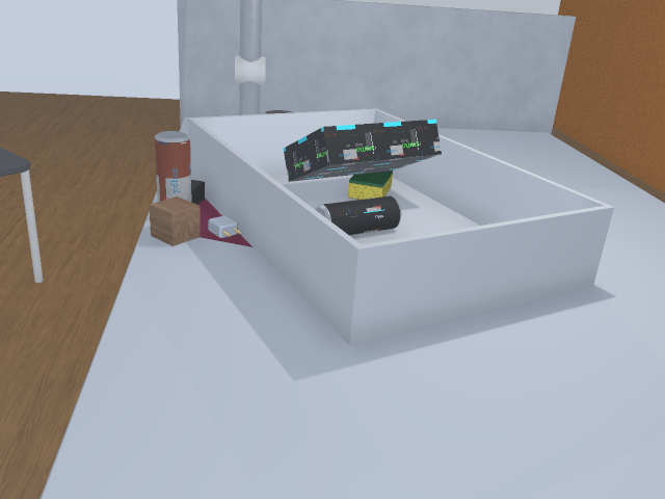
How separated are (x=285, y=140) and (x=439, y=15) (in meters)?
0.64

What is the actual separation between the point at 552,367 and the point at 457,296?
0.445ft

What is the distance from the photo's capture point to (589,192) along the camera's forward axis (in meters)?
1.31

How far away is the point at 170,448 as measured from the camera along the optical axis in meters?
0.56

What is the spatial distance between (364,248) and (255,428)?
8.50 inches

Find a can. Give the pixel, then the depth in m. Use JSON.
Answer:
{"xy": [363, 214], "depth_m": 0.989}

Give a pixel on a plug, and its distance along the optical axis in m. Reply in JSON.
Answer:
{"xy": [223, 227], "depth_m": 0.968}

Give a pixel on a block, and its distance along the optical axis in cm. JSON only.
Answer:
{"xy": [175, 220], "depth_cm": 92.4}

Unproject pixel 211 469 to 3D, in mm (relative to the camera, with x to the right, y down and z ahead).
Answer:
(-102, 185, 541)

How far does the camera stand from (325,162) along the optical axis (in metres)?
0.99

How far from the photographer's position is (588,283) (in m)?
0.91

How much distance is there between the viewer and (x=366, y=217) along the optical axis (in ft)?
3.25

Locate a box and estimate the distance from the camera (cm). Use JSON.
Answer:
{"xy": [361, 149], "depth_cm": 101.3}

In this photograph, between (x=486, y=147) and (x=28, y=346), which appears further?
(x=28, y=346)

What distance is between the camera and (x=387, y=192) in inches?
47.27

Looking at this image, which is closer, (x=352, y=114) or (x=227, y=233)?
(x=227, y=233)

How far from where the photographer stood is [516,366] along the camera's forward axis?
0.71m

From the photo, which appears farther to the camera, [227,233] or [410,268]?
[227,233]

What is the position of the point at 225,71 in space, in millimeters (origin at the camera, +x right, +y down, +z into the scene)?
(-267, -447, 1616)

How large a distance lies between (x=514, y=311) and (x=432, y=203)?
15.23 inches

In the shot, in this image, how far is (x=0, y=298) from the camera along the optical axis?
7.451 ft
